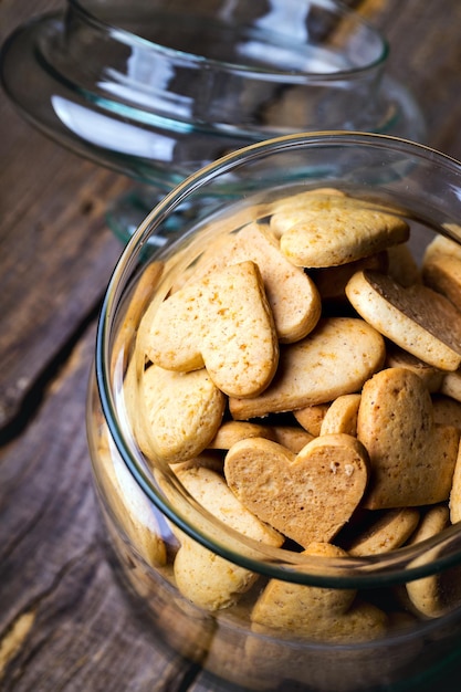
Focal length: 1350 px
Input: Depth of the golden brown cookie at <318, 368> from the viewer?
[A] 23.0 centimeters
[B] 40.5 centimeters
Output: [B] 40.5 centimeters
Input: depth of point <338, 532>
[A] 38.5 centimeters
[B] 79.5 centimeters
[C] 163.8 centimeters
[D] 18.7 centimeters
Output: [A] 38.5 centimeters
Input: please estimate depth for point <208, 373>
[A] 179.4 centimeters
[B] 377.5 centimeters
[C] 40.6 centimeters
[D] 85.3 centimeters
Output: [C] 40.6 centimeters
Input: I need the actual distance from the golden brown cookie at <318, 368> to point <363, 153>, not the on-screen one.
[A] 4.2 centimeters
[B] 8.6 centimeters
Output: [B] 8.6 centimeters
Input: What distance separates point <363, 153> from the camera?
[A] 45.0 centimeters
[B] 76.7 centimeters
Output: [A] 45.0 centimeters
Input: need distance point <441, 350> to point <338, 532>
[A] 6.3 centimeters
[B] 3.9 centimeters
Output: [A] 6.3 centimeters
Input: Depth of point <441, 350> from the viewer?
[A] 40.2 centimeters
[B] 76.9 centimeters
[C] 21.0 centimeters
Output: [A] 40.2 centimeters
